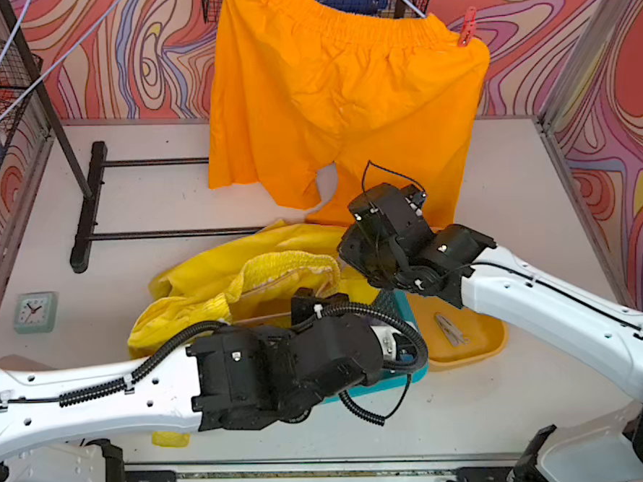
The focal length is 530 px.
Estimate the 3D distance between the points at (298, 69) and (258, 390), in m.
0.467
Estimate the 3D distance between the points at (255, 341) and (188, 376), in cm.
6.9
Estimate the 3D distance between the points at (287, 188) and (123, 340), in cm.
54.8
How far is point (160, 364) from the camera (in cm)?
45.4
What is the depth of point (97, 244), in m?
1.020
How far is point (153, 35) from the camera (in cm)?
109.7
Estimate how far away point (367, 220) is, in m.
0.635
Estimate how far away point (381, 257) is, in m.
0.629
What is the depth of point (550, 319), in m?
0.495
